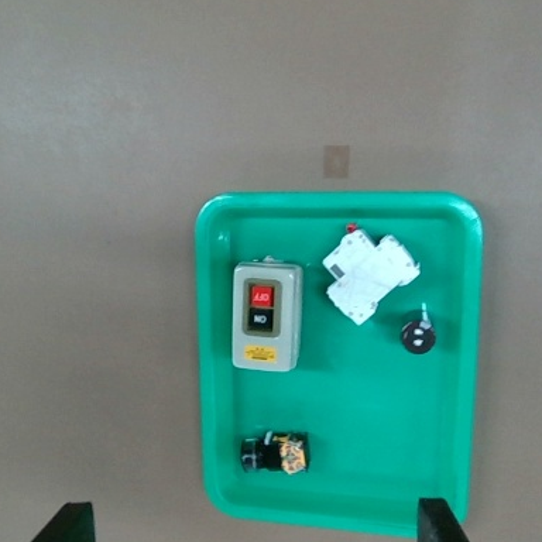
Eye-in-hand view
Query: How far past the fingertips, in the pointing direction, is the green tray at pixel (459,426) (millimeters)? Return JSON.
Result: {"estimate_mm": 327}
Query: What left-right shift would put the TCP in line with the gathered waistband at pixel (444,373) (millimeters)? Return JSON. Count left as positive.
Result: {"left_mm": null}
